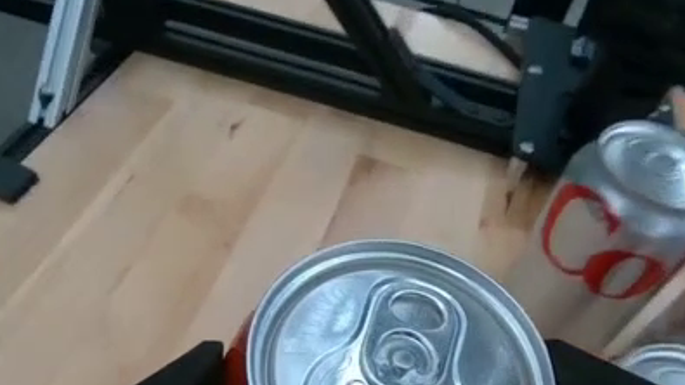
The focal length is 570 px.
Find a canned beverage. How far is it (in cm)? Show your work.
Position in the image: (630, 217)
Edge pixels: (560, 180), (665, 279)
Apparent size = √((665 − 560)² + (279 − 180)²) = 144 px
Real size ≈ 6.1 cm
Depth = focal length × real size / apparent size = 570 × 6.1 / 144 = 24.1 cm
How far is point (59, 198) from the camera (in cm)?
33.7
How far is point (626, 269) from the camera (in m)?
0.238
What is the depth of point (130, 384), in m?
0.271
